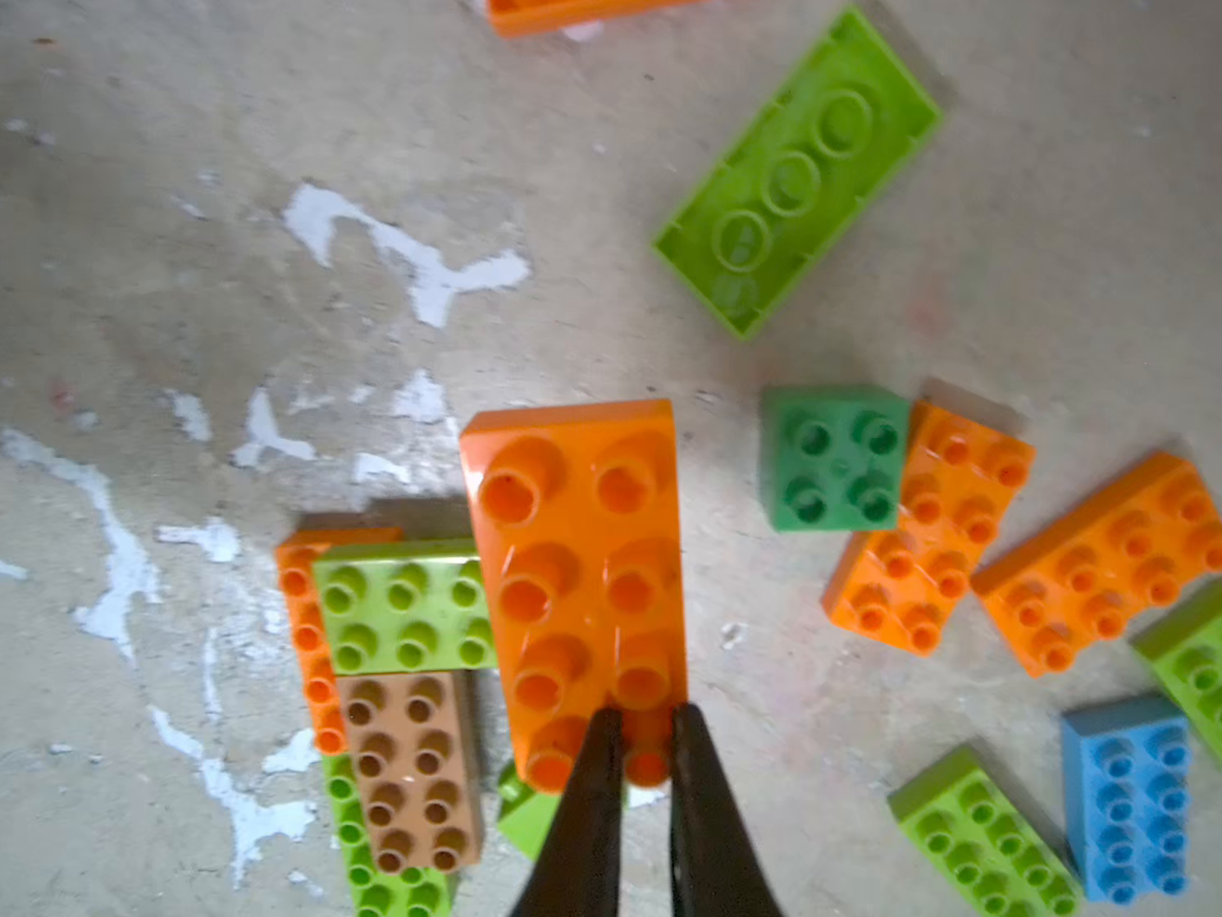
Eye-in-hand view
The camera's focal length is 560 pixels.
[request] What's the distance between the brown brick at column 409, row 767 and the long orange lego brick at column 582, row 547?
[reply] 116 mm
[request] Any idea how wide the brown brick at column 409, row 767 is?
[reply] 32 mm
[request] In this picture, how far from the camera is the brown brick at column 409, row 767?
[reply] 155 mm
